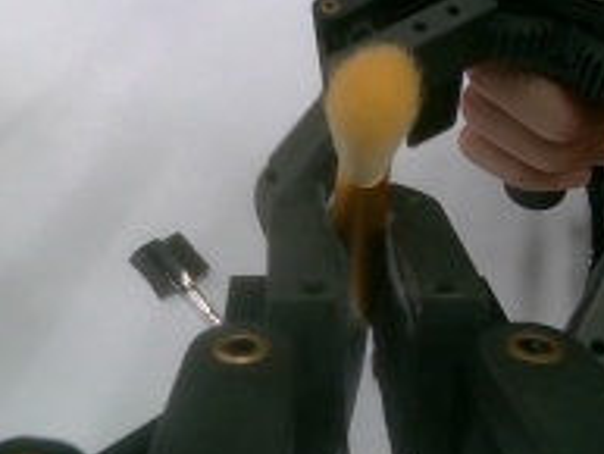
| the surface at column 7, row 48 to the surface at column 474, row 136 depth separation | 10.8 centimeters |
| the surface at column 449, row 349 z-depth | 7.5 centimeters |
| est. distance the surface at column 474, row 136 to the surface at column 449, row 349 | 17.6 centimeters |
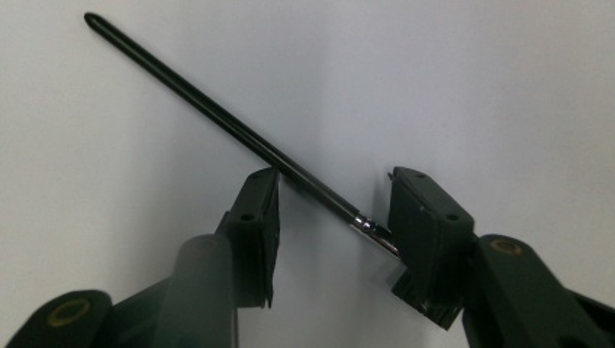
| the surface at column 103, row 121 z-depth | 11.3 centimeters |
| est. distance the surface at column 103, row 121 to the surface at column 108, row 199 | 2.8 centimeters |
